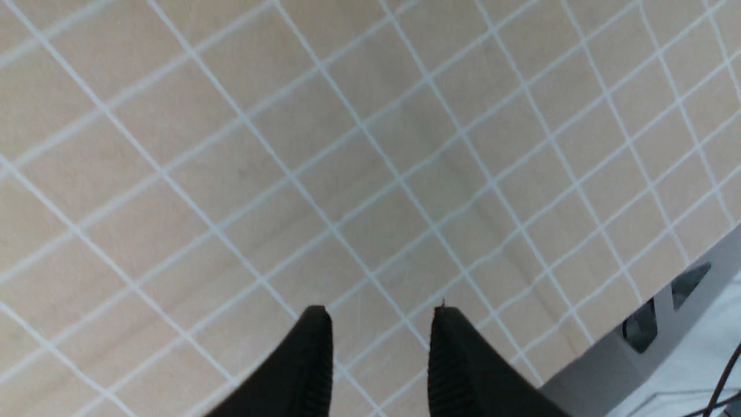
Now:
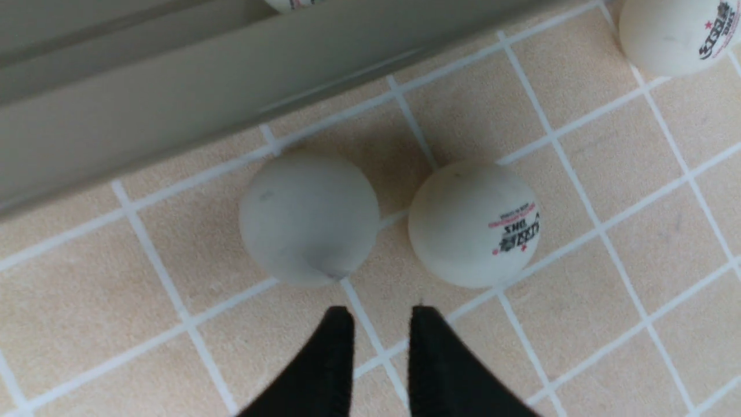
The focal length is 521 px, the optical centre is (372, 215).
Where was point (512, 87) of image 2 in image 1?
out of view
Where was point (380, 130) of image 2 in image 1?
out of view
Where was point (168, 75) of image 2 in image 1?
out of view
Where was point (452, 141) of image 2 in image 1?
out of view
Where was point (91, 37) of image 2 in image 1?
out of view
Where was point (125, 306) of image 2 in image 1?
out of view
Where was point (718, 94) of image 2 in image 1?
out of view
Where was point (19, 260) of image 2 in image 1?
out of view
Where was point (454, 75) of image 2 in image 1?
out of view
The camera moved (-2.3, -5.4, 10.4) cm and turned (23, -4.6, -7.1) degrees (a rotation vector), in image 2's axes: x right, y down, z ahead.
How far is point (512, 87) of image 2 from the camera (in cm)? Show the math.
In image 1: out of view, so can't triangulate
Depth by eye ~ 19.7 cm
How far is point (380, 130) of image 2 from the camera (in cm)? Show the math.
In image 1: out of view, so can't triangulate
Depth by eye ~ 18.1 cm
